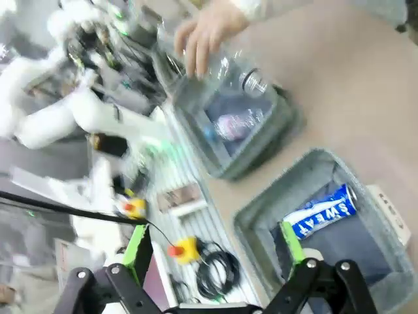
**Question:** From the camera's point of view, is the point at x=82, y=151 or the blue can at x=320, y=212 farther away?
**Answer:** the point at x=82, y=151

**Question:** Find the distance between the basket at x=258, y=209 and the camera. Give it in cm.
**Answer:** 43.3 cm

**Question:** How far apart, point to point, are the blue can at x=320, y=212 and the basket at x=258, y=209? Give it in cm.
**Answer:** 12.5 cm

